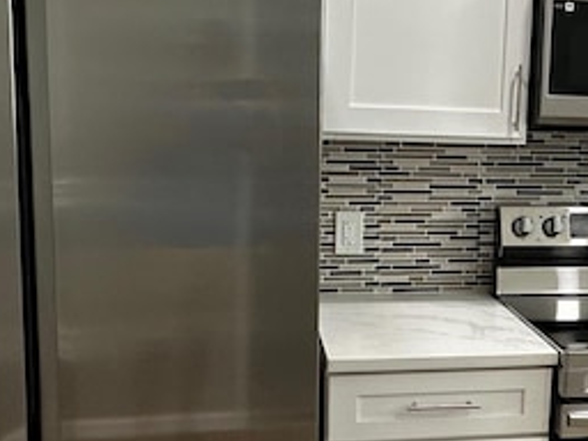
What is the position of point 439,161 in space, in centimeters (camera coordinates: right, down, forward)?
(42, -17, 248)

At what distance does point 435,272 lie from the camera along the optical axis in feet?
8.29

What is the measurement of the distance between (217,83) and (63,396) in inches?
25.0

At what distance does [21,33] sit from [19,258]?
0.40m

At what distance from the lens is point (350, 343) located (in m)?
2.07

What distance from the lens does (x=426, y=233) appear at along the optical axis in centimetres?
251

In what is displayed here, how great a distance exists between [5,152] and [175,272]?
354 millimetres

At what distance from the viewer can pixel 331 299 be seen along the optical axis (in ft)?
8.12

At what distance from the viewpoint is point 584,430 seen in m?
1.96

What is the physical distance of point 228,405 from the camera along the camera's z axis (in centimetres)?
173

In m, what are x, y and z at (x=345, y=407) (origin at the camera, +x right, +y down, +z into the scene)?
(0.12, 0.42, 1.99)

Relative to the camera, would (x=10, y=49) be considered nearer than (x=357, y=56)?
Yes

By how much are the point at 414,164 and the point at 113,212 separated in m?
1.05

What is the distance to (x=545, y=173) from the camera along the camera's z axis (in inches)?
98.2

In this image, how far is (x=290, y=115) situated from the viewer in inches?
65.5

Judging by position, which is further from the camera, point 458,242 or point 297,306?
point 458,242

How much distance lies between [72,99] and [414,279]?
3.96 feet

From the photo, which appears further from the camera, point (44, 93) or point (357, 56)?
point (357, 56)

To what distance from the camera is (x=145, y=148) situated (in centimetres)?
165

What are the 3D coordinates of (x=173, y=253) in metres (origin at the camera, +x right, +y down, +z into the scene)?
(-0.21, 0.06, 1.68)

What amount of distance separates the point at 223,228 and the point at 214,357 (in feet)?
0.80
